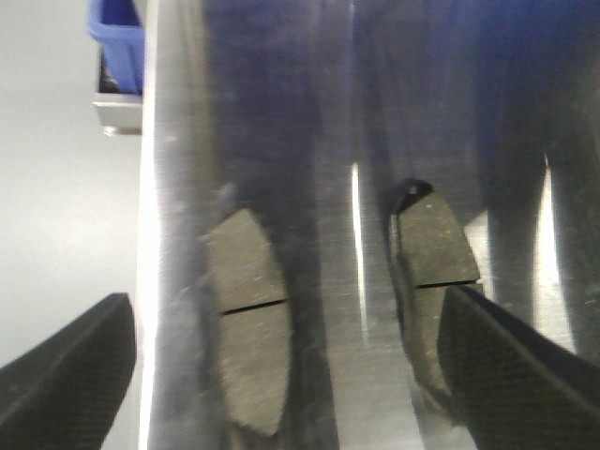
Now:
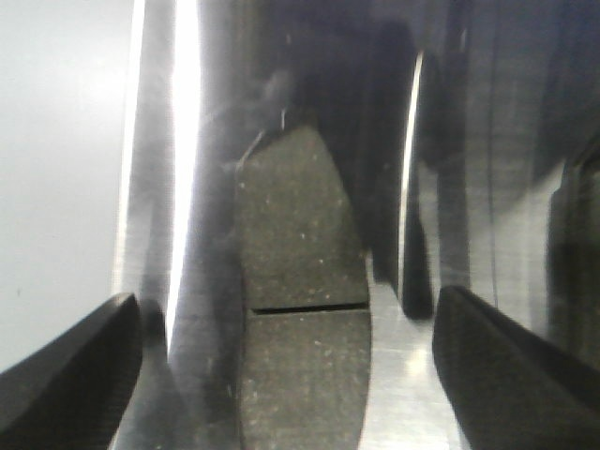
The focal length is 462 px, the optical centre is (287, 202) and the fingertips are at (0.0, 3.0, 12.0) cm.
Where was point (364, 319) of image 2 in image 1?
[283, 308]
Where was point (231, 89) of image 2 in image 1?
[200, 196]
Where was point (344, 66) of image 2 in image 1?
[264, 176]
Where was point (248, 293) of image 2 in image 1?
[218, 302]
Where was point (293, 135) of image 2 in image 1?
[237, 213]
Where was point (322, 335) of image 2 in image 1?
[261, 320]
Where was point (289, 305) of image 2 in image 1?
[241, 306]
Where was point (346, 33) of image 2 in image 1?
[263, 159]
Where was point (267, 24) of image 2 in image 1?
[218, 160]
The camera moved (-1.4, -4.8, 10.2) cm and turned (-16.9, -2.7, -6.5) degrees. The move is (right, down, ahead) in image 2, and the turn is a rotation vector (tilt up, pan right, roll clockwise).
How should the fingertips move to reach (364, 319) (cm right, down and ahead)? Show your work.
Same point in image 1: (283, 308)
Lens distortion: small
With the camera's turn undone = (283, 308) rotated by (16.9, 2.7, 6.5) degrees = (301, 170)
Parallax in y = 170 - 319 = -149 px
Pixels from centre = 170 - 202 = -32 px
Depth = (focal length × move down - pixels from centre × move ahead) / parallax = (462 × (-4.8) - (-32) × 10.2) / (-149) = (-2217.6 - (-326.4)) / (-149) = -1891.2 / (-149) = 12.7 cm
Right of the camera = (x - centre x) × depth / focal length = (364 - 287) × 12.7 / 462 = 2.1 cm
Down from the camera = (y - centre y) × depth / focal length = (319 - 202) × 12.7 / 462 = 3.2 cm
From the fingertips = (right, down, depth) - fingertips = (2.1, 3.2, 12.7) - (0.0, 3.0, 12.0) = (2.1, 0.2, 0.7) cm
Would closing now pinch that exact spot? maybe
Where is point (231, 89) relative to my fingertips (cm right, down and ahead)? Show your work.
Same point in image 1: (200, 196)
Lens distortion: too large to triangulate
Estimated depth ≈ 13.6 cm
Right of the camera = (x - centre x) × depth / focal length = (231 - 287) × 13.6 / 462 = -1.6 cm
Down from the camera = (y - centre y) × depth / focal length = (89 - 202) × 13.6 / 462 = -3.3 cm
From the fingertips = (right, down, depth) - fingertips = (-1.6, -3.3, 13.6) - (0.0, 3.0, 12.0) = (-1.6, -6.3, 1.6) cm
Would closing now pinch that exact spot? no
